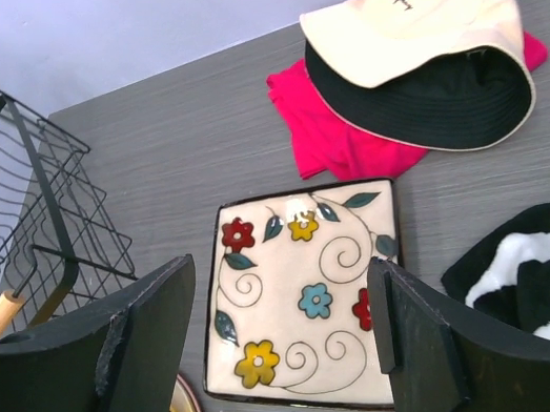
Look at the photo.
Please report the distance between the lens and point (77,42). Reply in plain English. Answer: Approximately 68.0 centimeters.
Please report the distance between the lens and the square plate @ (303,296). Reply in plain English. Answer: Approximately 40.6 centimeters.
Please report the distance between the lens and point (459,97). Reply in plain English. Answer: Approximately 41.5 centimeters.
